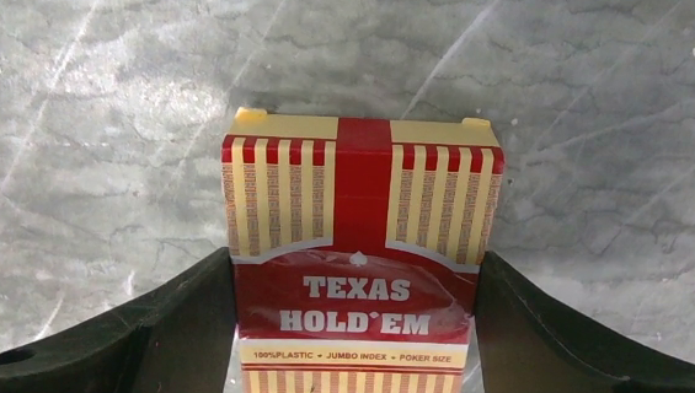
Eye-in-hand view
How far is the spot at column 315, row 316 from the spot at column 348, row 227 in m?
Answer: 0.030m
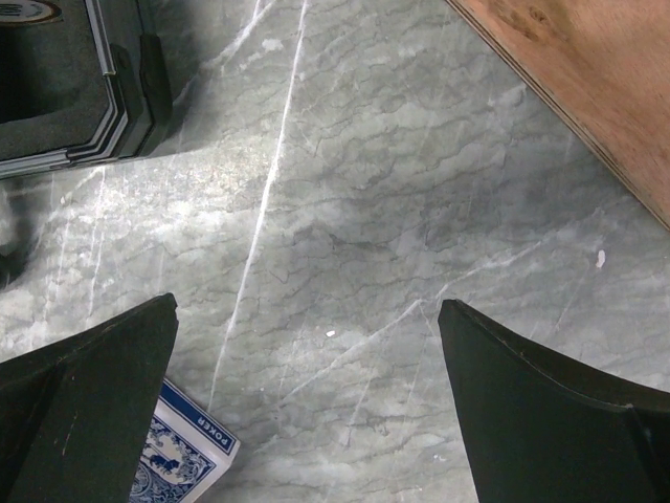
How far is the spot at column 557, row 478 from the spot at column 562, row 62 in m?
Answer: 0.161m
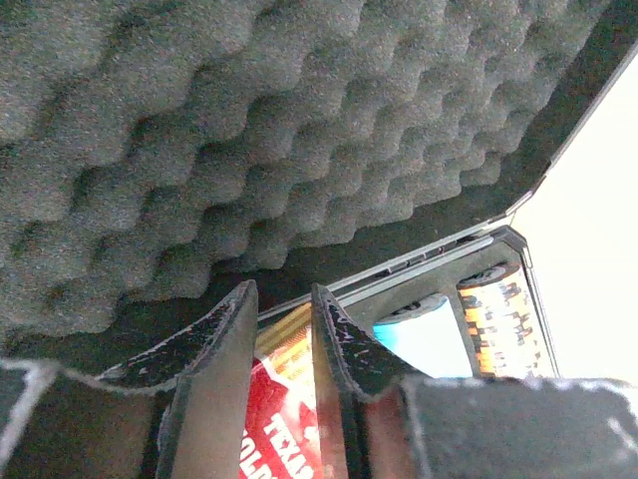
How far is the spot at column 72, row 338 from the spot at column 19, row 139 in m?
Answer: 0.073m
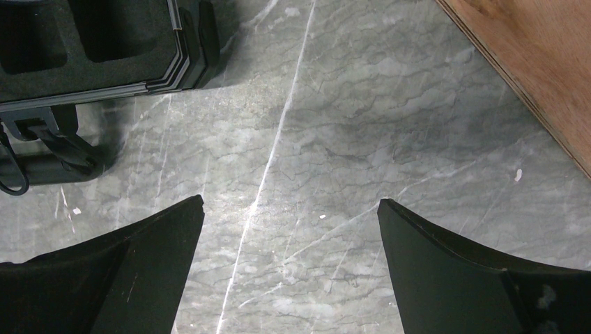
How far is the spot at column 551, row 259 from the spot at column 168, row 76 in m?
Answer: 0.265m
